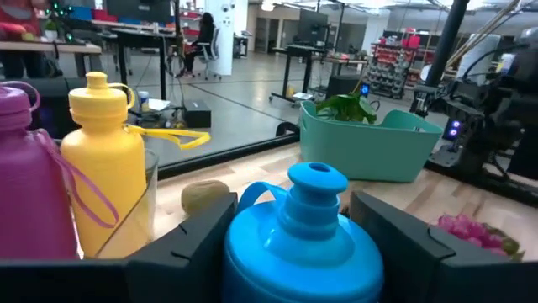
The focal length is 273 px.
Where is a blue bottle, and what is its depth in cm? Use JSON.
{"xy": [307, 244], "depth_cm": 7.1}
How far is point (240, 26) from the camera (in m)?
6.05
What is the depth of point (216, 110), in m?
4.07
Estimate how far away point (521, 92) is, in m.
0.50
